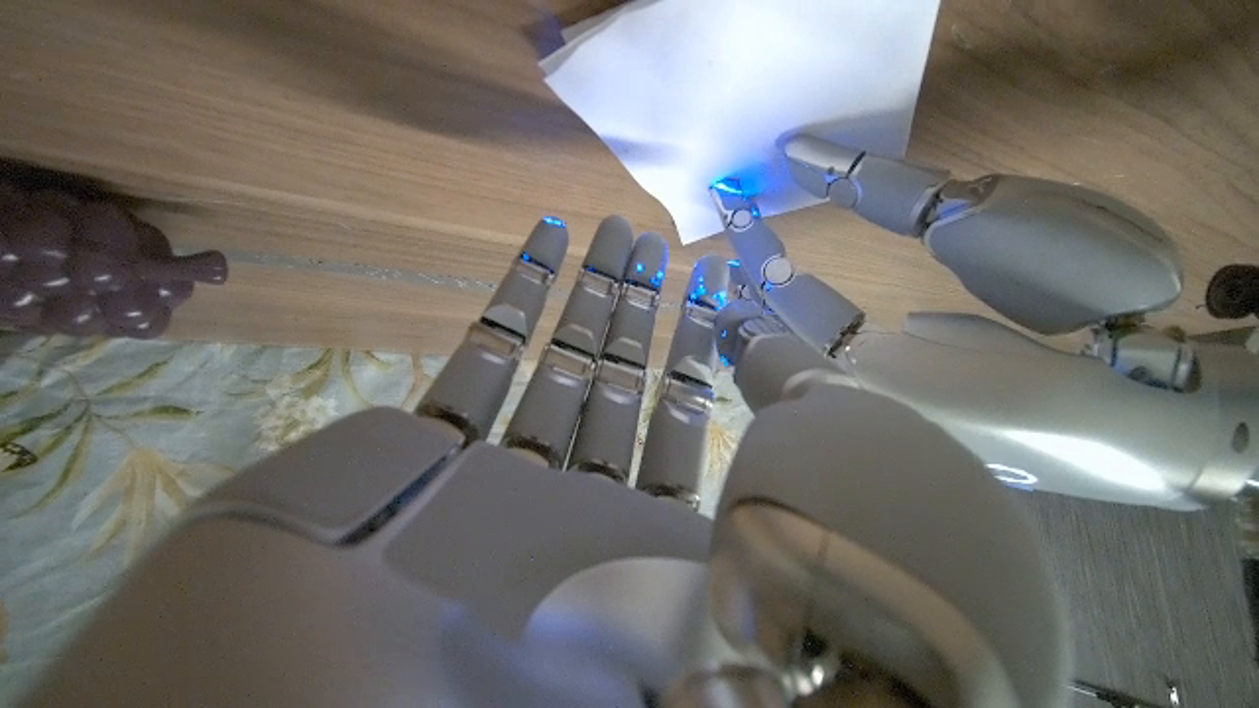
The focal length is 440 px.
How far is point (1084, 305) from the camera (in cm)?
13.7
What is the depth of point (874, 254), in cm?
30.2
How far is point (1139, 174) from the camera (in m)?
0.216
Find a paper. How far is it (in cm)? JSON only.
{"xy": [697, 79], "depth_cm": 15.0}
